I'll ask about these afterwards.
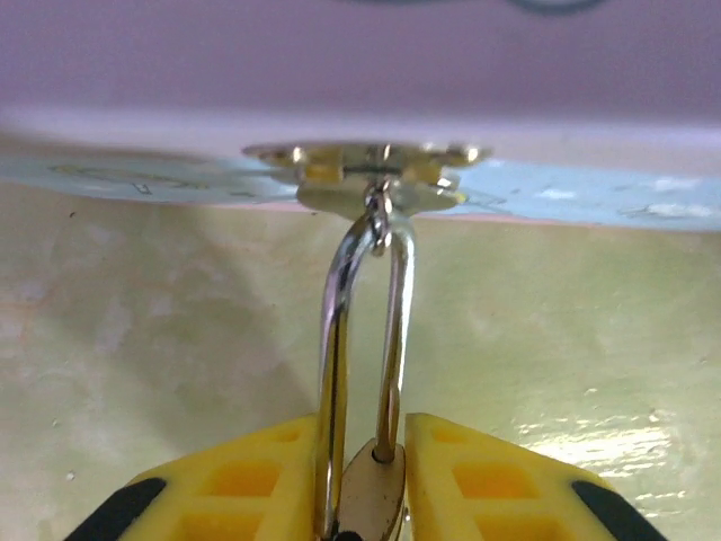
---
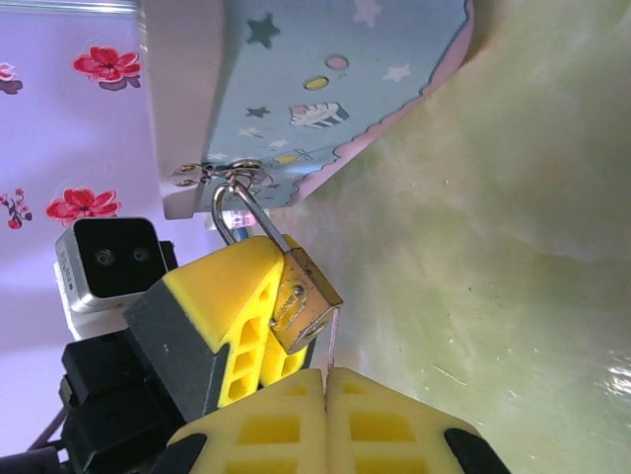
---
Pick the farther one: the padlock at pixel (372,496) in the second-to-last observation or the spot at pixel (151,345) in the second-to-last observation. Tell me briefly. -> The spot at pixel (151,345) in the second-to-last observation is deeper.
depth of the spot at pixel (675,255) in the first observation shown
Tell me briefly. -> That's 0.099 meters.
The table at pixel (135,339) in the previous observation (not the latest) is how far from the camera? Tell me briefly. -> Its depth is about 0.111 meters.
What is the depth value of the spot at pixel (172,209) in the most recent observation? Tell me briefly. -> I'd estimate 0.177 meters.
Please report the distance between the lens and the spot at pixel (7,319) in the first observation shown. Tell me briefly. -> Around 0.114 meters.
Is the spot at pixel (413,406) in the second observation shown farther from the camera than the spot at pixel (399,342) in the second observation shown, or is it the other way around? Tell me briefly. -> The more distant is the spot at pixel (399,342) in the second observation shown.
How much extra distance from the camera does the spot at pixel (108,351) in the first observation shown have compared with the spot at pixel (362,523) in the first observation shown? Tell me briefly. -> 0.035 meters behind.
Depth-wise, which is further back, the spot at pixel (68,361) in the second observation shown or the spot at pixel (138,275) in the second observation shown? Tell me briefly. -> That's the spot at pixel (138,275) in the second observation shown.
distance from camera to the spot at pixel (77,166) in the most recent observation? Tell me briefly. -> Around 0.693 meters.
